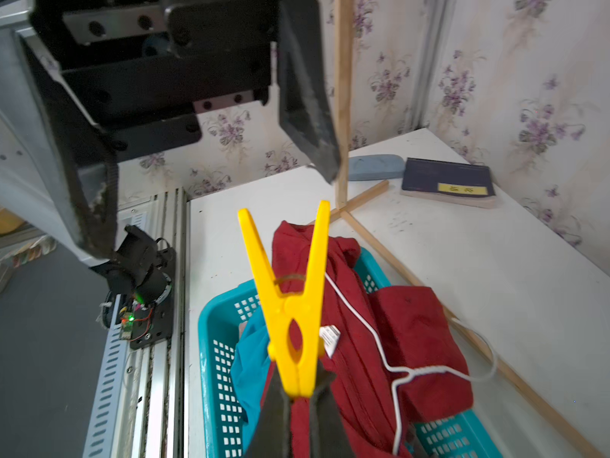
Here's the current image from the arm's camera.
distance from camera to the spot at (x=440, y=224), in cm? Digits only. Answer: 54.4
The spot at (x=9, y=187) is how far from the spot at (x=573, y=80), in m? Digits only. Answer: 0.834
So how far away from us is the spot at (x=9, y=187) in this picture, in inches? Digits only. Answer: 11.5
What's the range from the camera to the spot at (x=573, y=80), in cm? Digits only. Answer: 44.2
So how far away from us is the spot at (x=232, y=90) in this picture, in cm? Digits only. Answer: 15.0
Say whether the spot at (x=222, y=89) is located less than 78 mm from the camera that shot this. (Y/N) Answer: N.
